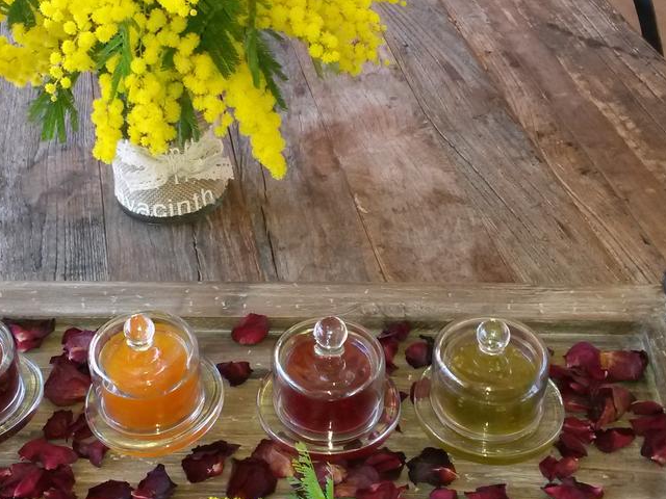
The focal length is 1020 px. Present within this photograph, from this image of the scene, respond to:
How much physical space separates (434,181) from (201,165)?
0.32 metres

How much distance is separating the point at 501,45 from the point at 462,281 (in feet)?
1.84

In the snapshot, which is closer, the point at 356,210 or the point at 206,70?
the point at 206,70

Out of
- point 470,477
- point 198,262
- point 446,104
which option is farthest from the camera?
point 446,104

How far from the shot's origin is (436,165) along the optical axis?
1.35 m

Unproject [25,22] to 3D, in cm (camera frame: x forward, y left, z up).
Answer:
(98, 30, 22)

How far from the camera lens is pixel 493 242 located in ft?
4.05

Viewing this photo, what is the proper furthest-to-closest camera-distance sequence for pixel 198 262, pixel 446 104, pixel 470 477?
pixel 446 104, pixel 198 262, pixel 470 477

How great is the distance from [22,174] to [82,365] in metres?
0.43

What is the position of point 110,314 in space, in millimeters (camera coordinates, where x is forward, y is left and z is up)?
(1044, 231, -68)

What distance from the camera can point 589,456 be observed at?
959 mm

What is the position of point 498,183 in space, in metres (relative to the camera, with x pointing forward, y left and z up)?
(1.32, -0.21, 0.09)

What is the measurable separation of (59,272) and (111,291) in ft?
0.47

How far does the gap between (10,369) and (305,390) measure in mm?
278

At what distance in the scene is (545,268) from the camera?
120 centimetres

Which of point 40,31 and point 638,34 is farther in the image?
point 638,34

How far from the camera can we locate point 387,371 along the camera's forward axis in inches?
40.2

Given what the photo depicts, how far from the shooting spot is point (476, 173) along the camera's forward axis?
1339 millimetres

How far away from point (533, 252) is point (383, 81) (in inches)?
16.4

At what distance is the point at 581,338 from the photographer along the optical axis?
1073 millimetres

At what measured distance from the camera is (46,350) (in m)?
1.03

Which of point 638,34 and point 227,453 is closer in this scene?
point 227,453

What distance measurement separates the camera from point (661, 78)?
1.50m
